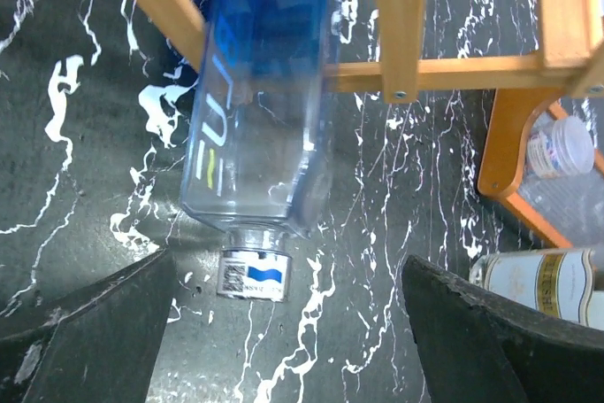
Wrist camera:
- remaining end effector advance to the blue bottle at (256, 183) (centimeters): 4
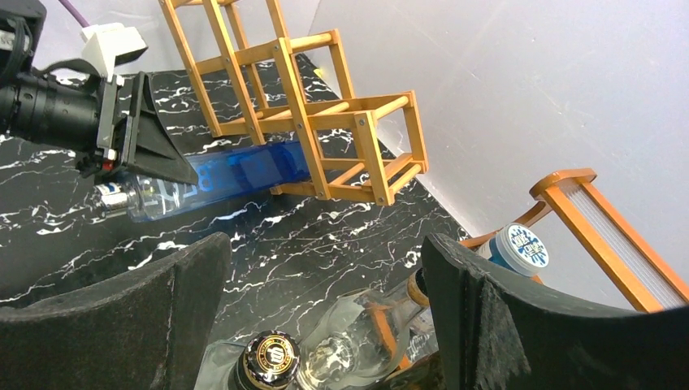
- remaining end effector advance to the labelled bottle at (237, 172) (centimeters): 24
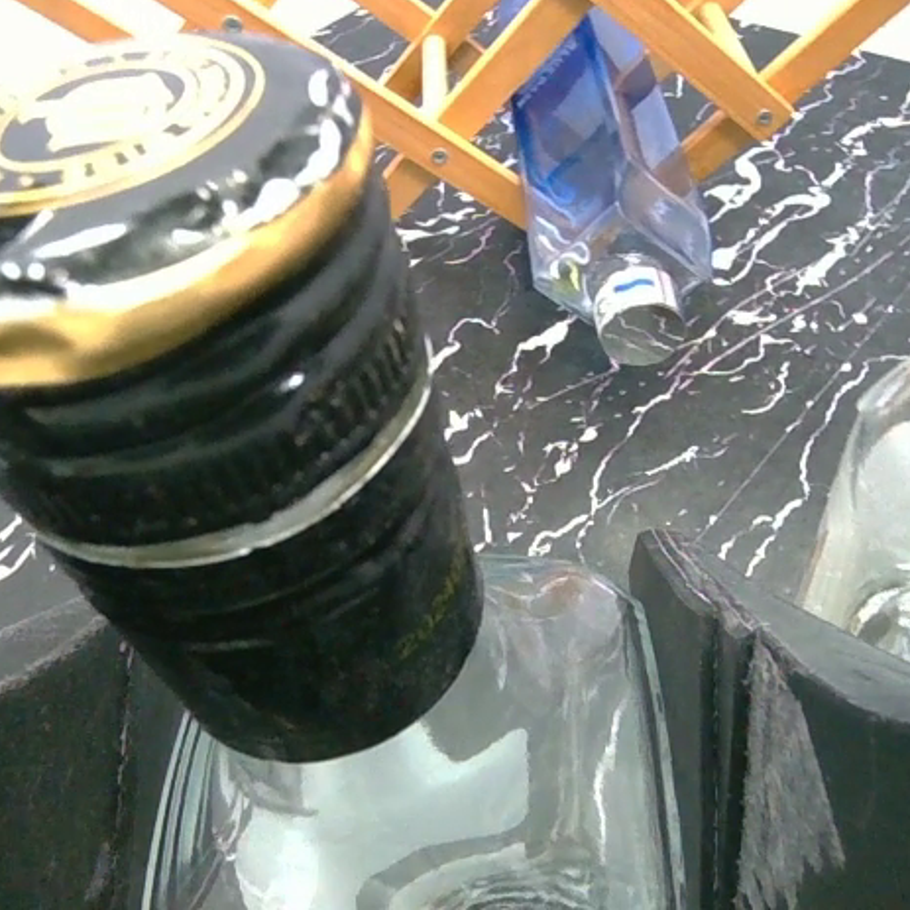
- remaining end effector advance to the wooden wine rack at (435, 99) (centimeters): 31
